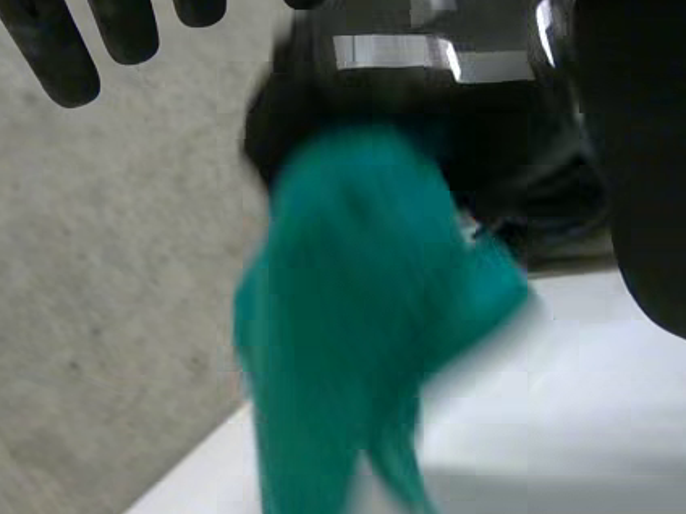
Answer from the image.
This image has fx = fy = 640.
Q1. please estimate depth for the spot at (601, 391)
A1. approximately 0.456 meters

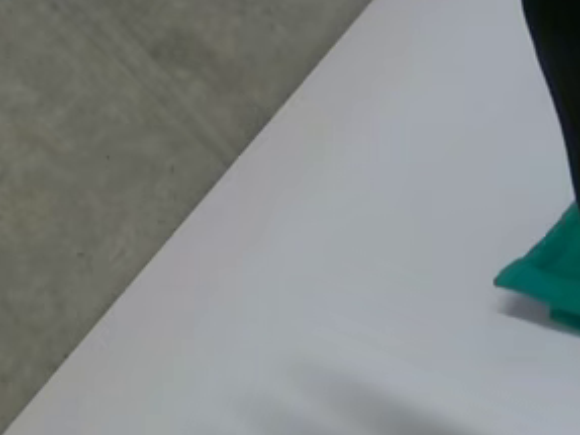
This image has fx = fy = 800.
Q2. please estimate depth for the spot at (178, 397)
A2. approximately 0.464 meters

